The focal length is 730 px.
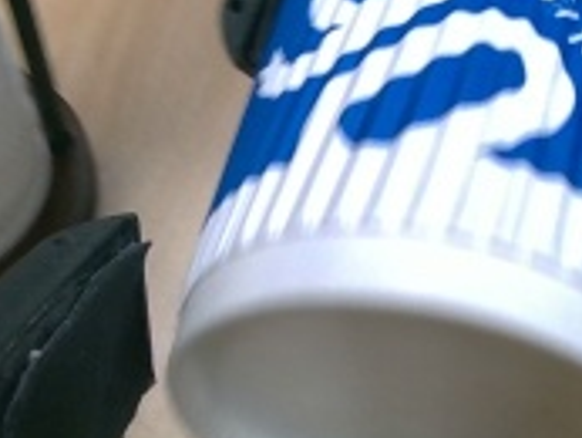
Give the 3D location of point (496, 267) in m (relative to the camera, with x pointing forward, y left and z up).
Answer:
(0.067, -0.019, -0.005)

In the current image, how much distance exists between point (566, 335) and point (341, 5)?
0.160 ft

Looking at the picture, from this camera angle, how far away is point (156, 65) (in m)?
0.272

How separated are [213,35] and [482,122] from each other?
8.75 inches

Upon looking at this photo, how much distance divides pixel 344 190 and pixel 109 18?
236 millimetres

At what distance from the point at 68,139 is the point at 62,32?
0.068m

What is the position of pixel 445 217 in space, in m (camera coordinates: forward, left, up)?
(0.069, -0.015, 0.000)

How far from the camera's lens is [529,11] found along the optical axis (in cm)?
8.2

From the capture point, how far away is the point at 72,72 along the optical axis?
0.268m

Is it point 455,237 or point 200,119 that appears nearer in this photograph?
point 455,237

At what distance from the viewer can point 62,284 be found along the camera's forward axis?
78mm

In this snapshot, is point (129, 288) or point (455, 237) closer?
point (455, 237)

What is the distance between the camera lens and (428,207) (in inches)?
2.77

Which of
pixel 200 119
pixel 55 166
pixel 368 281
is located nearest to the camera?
pixel 368 281

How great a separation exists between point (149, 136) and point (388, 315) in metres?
0.196

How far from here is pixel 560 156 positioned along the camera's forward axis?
0.073 metres

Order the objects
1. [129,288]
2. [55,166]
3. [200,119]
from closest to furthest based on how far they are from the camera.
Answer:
[129,288] → [55,166] → [200,119]

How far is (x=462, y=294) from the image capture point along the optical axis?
6.6 cm

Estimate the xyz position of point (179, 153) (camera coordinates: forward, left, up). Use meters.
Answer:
(0.250, 0.037, 0.022)

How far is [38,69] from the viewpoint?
205mm

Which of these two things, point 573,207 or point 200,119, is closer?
point 573,207

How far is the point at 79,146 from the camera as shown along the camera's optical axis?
0.234 m
